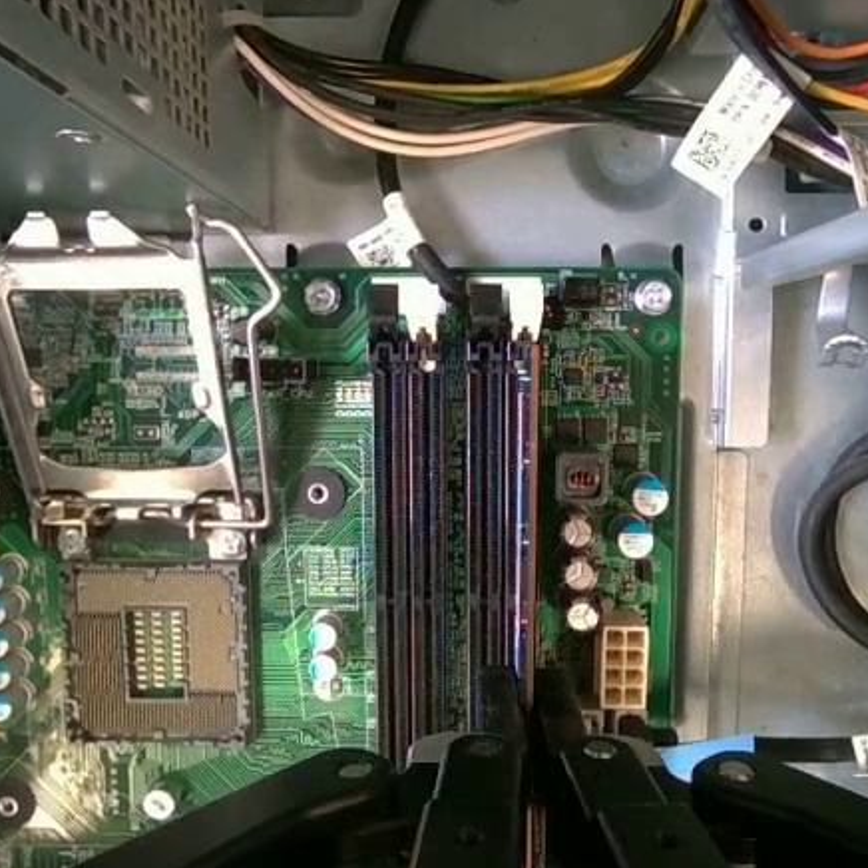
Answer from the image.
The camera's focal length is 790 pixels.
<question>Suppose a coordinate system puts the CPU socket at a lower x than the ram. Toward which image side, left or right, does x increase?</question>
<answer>Right</answer>
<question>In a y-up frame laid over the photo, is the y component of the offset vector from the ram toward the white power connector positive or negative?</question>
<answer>Negative</answer>
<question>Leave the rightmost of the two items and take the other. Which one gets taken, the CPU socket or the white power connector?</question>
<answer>The CPU socket</answer>
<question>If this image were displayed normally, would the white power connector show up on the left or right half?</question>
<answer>Right</answer>
